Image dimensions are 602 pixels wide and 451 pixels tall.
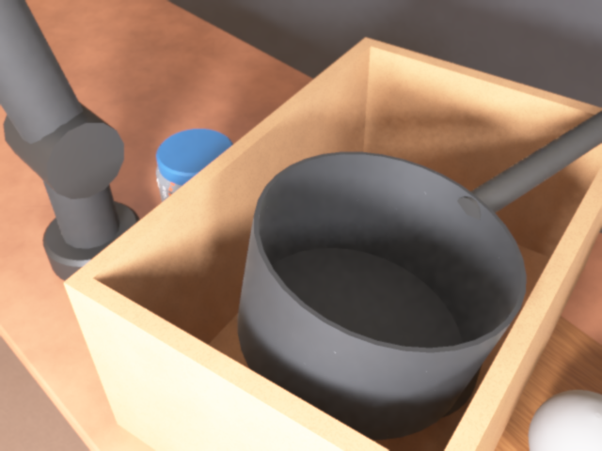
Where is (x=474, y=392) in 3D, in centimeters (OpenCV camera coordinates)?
(14.3, 13.8, 55.0)

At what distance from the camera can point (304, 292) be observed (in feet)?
1.587

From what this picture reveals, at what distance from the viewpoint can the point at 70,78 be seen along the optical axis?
92.2 cm

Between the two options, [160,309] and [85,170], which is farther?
[85,170]

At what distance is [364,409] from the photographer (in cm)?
38.6

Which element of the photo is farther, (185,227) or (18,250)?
(18,250)

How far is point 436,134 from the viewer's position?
2.135ft

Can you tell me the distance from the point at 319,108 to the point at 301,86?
1.041 ft

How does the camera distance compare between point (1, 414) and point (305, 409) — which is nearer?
point (305, 409)

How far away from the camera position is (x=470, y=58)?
93.1cm

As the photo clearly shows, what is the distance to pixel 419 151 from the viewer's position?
0.676 metres

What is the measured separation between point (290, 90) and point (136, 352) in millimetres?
549

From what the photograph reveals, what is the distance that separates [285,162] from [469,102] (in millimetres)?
179

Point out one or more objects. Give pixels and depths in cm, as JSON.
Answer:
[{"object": "pot", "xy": [386, 281], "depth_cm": 50.8}]

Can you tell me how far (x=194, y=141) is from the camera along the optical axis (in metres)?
0.585

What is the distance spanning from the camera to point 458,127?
631mm

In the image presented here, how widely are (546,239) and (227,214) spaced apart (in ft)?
1.054

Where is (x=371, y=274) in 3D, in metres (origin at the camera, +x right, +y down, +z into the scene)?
(0.054, 0.038, 0.510)
